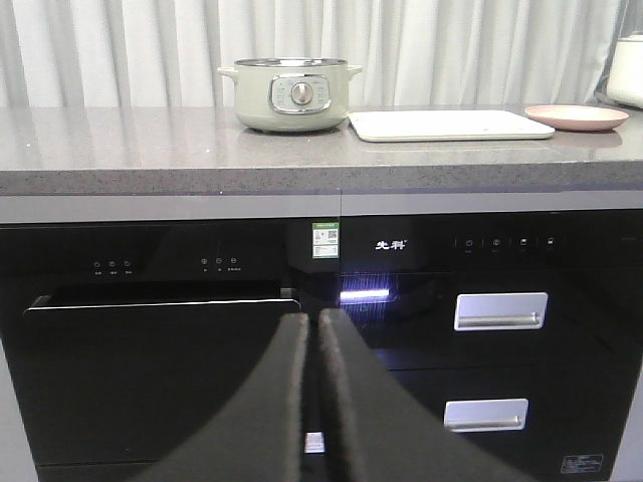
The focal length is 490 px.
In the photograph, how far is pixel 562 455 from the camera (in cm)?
103.7

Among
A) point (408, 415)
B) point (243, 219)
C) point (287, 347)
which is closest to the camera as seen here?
point (408, 415)

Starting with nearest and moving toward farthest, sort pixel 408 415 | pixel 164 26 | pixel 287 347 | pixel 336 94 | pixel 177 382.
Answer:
pixel 408 415
pixel 287 347
pixel 177 382
pixel 336 94
pixel 164 26

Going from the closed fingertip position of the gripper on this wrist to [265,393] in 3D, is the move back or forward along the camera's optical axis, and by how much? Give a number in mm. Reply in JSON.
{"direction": "back", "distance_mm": 40}

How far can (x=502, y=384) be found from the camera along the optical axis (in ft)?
3.15

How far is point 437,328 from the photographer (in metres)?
0.91

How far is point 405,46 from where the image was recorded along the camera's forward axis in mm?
1321

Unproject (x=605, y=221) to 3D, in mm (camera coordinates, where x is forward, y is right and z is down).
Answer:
(848, 500, 4)

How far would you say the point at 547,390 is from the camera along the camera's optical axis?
0.97m

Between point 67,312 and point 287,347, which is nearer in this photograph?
point 287,347

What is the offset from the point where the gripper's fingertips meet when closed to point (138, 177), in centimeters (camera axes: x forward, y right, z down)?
(65.3, -26.6, -9.5)

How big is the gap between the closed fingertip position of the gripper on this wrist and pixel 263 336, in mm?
793

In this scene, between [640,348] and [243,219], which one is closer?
[243,219]

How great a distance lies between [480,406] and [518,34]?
3.087ft

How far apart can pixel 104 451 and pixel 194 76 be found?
910 mm

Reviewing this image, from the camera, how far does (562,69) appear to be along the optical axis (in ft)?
4.46

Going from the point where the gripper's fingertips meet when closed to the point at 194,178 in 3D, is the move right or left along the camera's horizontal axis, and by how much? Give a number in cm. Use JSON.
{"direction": "left", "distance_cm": 18.0}

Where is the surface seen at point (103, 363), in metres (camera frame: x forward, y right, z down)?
(0.890, -0.365, 0.256)

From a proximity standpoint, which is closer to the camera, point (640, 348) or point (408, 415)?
point (408, 415)

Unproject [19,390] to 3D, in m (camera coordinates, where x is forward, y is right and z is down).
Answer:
(0.900, -0.521, 0.308)

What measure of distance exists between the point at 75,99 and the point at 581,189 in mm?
1243

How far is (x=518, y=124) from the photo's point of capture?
103.5 cm

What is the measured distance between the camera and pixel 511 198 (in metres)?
0.82

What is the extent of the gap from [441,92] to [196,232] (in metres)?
0.87

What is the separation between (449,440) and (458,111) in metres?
1.22

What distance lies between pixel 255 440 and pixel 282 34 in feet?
4.36

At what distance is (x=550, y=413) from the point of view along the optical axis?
0.99 meters
